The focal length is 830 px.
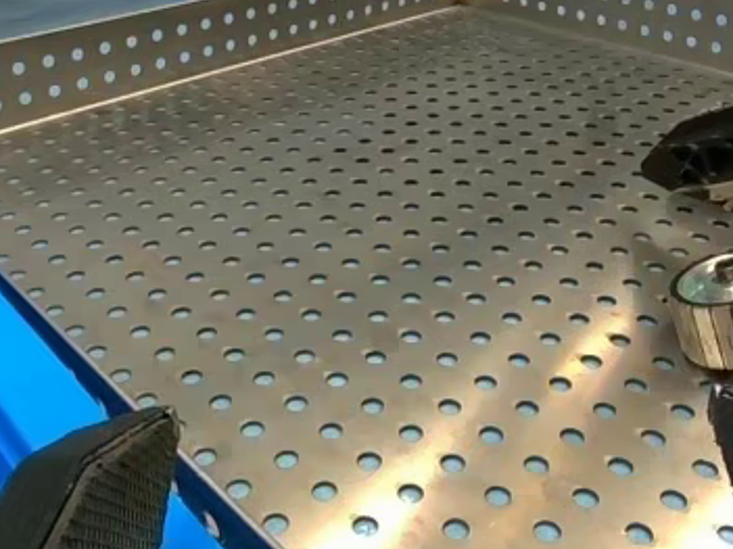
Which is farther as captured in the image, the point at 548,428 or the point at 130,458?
the point at 548,428

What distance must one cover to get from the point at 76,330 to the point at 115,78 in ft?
0.768

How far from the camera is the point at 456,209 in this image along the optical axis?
37.4 centimetres

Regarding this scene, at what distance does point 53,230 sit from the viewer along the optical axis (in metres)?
0.361

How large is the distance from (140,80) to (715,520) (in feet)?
1.323

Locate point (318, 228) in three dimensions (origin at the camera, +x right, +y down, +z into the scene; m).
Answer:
(-0.021, -0.020, 0.361)

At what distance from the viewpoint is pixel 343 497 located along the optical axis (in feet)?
0.757

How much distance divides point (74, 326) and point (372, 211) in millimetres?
139

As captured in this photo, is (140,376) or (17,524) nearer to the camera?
(17,524)

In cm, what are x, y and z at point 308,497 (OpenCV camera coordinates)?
(-1.6, 6.3, 23.1)

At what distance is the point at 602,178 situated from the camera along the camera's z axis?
0.397 metres

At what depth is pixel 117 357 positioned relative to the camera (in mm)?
287

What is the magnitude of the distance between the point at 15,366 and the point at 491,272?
21.0cm

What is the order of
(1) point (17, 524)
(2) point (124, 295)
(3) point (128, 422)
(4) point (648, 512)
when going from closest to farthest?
(1) point (17, 524) → (3) point (128, 422) → (4) point (648, 512) → (2) point (124, 295)

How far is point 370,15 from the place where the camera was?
60.1cm

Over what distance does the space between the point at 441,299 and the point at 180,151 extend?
181 mm

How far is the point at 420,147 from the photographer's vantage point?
43.0 cm

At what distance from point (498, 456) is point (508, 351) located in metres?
0.052

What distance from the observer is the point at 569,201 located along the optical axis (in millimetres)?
377

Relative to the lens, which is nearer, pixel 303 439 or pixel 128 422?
pixel 128 422

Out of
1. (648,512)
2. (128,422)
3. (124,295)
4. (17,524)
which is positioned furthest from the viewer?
(124,295)

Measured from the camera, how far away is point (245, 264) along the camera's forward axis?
1.105 ft

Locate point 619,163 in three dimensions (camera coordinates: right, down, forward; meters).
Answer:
(0.125, -0.054, 0.409)
